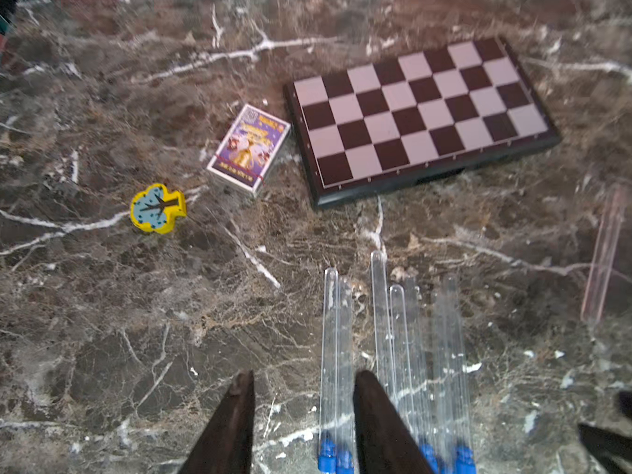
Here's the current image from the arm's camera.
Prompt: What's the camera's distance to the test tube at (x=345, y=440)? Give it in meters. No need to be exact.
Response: Approximately 0.28 m

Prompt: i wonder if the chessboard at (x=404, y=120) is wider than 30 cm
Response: No

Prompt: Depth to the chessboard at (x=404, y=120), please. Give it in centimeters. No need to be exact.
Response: Approximately 35 cm

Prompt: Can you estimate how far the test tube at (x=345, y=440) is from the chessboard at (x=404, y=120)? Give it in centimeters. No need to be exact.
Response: Approximately 30 cm

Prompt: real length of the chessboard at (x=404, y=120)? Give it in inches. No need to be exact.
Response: Approximately 11 in

